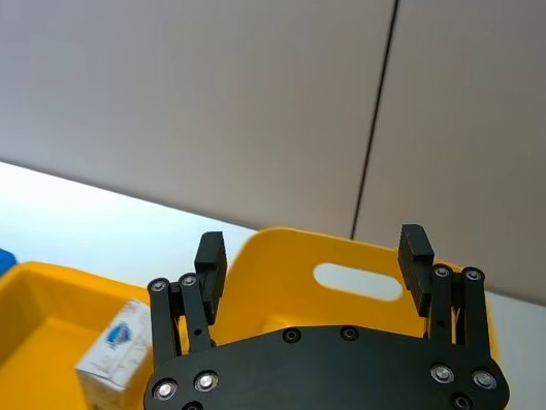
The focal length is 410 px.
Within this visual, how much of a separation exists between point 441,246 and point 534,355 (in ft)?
0.451

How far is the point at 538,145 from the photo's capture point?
13.09 inches

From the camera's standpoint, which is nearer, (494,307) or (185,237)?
(494,307)

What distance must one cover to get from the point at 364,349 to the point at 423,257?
6.2cm

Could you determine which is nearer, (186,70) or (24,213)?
(186,70)

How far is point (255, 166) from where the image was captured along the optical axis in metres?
0.473

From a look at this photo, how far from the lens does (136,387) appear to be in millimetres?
278

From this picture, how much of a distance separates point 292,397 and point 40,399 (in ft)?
1.060

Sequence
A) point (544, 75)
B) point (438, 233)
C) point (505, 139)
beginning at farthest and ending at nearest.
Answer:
point (438, 233) > point (505, 139) > point (544, 75)

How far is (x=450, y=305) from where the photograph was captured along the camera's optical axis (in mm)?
142

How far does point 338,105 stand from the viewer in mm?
389

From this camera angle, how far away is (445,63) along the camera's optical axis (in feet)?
1.076

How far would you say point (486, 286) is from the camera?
0.446 metres

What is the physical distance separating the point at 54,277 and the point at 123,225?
17.5 centimetres

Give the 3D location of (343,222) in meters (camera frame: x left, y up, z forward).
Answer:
(-0.082, -0.020, 0.469)

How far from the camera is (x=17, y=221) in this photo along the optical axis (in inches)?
21.14

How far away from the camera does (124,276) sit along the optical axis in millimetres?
475

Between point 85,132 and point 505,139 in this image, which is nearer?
point 505,139

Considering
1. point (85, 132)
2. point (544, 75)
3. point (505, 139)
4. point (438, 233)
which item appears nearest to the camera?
point (544, 75)

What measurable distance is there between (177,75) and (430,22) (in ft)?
0.862

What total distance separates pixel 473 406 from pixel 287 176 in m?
0.376

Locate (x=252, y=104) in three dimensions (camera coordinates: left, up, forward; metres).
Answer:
(0.021, 0.105, 0.426)

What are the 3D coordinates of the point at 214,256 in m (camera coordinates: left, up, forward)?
(0.024, -0.021, 0.167)
